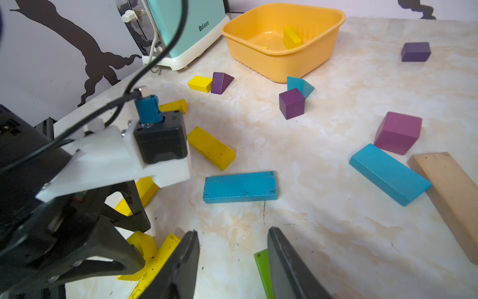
Q1. How far does the blue bar at [244, 187] extend at its longest (meters)? Just the number.
A1. 0.090

Q2. Jaw opening for the blue bar at [244, 187] (meters)? Just the number.
A2. 0.031

Q3. I'm about to grab the yellow block at [206, 144]. How wide is it (meters)? Just the number.
A3. 0.031

Q4. What is the distance between the purple block at [397, 135] and the yellow block at [206, 144], measured point to point (meters)? Just the number.
A4. 0.235

Q5. How far is the yellow block at [206, 144] from where the picture was taken (meters)? Just the number.
A5. 0.261

Q6. Estimate the distance from the camera to the purple block at [397, 135]. In meters, please. Just the number.
A6. 0.183

